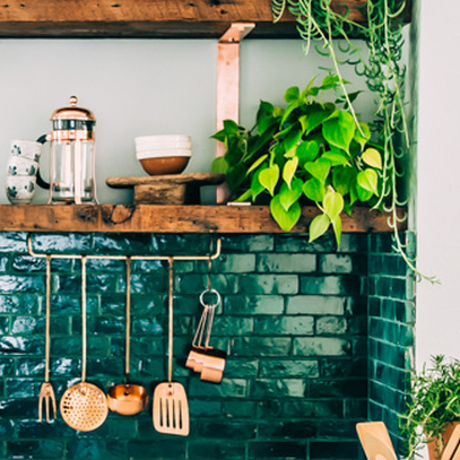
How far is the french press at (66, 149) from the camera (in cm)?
264.1
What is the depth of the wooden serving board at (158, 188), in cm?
258.0
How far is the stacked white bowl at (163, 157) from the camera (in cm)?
263.1
